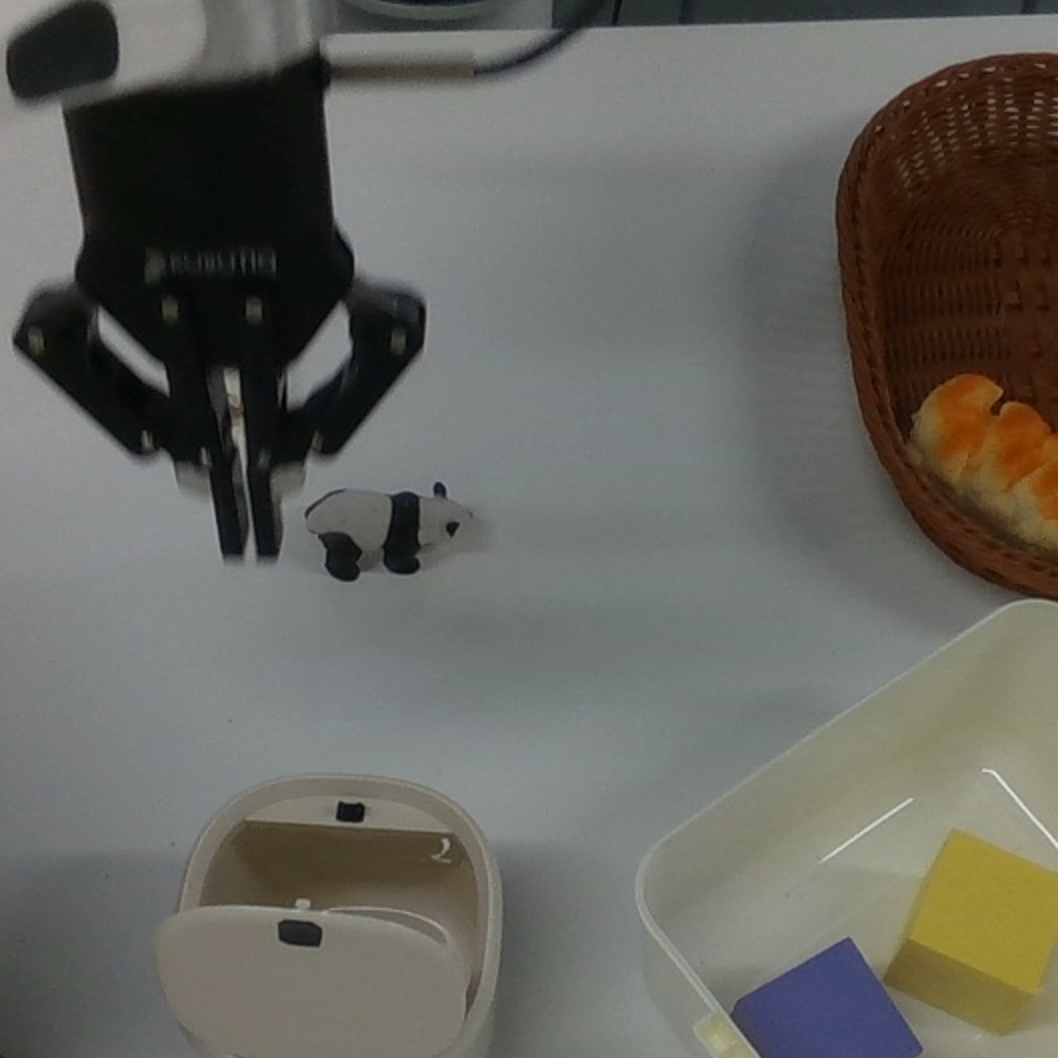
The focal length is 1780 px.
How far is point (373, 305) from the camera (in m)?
0.56
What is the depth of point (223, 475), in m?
0.59
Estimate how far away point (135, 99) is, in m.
0.48
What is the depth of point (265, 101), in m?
0.49
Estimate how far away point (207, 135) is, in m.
0.49
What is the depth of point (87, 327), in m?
0.56
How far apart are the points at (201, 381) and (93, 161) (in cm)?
8.0
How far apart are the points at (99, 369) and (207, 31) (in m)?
0.14
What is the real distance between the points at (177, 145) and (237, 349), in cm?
8.2
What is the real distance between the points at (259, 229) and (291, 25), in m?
0.06
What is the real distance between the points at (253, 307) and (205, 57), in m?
0.09
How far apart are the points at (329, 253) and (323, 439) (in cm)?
6.5
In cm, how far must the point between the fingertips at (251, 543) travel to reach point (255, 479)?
3.6
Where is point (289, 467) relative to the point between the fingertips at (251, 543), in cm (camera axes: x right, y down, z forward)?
1.8, -2.3, -2.8
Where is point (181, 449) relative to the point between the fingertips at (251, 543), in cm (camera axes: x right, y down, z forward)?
-1.6, -2.7, -4.0
